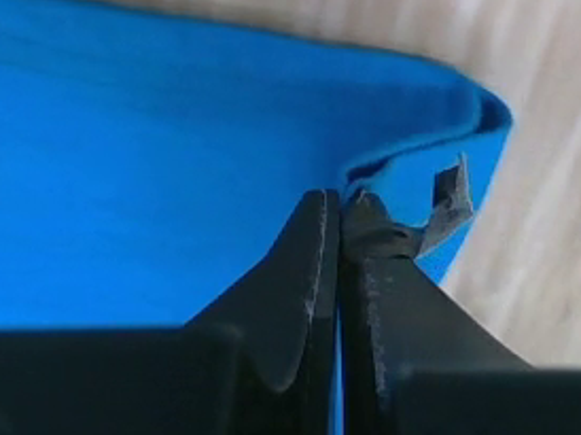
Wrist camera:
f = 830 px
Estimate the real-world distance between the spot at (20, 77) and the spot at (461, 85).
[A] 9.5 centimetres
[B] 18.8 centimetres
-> A
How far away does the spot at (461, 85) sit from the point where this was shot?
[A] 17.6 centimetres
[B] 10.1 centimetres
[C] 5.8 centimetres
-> A
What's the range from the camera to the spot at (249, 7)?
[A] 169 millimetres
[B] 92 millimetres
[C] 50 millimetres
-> A
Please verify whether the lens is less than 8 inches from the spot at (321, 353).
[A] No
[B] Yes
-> B
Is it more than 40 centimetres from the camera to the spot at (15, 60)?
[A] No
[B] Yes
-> A
